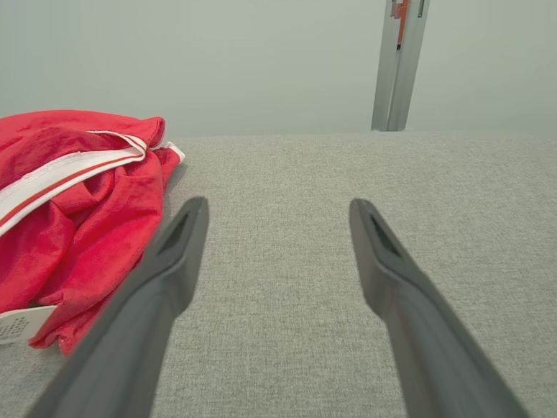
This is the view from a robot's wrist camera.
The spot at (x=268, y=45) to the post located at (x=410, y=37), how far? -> 274 mm.
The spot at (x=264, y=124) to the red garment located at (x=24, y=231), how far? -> 588 mm.
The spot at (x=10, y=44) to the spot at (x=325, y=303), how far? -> 831 mm.
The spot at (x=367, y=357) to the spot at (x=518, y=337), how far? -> 91 mm.
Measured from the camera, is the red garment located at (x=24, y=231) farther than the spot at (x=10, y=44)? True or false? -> False.
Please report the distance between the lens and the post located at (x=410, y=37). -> 657 mm.
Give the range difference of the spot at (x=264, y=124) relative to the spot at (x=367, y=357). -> 559 mm.
